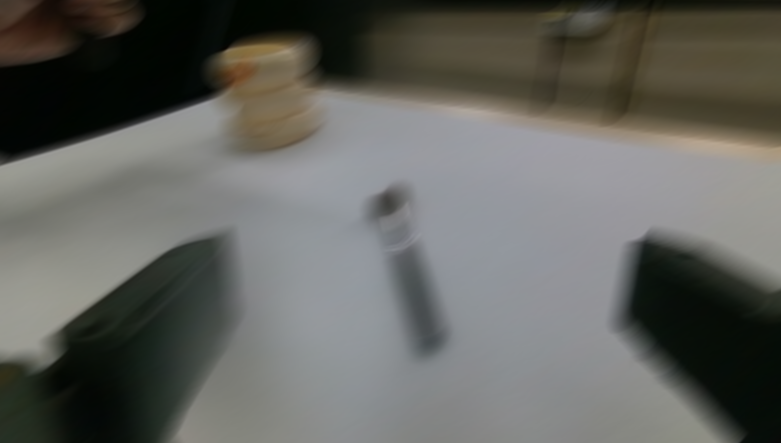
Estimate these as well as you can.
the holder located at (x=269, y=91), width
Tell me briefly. 9.7 cm wide.
